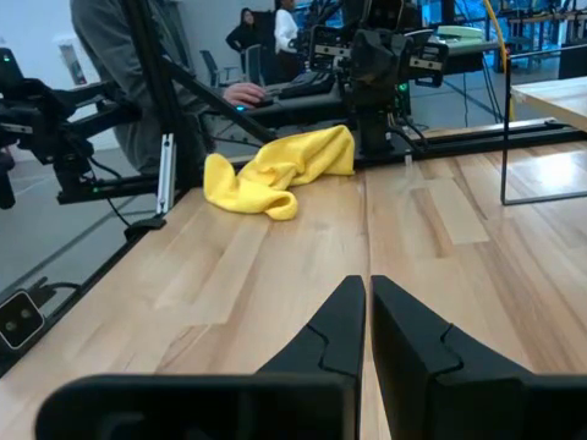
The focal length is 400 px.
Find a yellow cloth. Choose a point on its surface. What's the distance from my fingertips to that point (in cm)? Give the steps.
Where the fingertips would meet: at (372, 290), depth ≈ 10.9 cm
Yellow cloth: at (302, 157), depth ≈ 68.9 cm
Ahead = object depth - fingertip depth = 68.9 - 10.9 = 58.0 cm
Right of the fingertips ≈ -6.4 cm
Down from the fingertips ≈ -13.2 cm
Straight-line distance = sqrt(ahead^2 + right^2 + down^2) = sqrt(58.0^2 + (-6.4)^2 + (-13.2)^2) = 59.8 cm
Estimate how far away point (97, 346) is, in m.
0.374
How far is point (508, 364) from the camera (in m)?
0.063
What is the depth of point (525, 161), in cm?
64.7
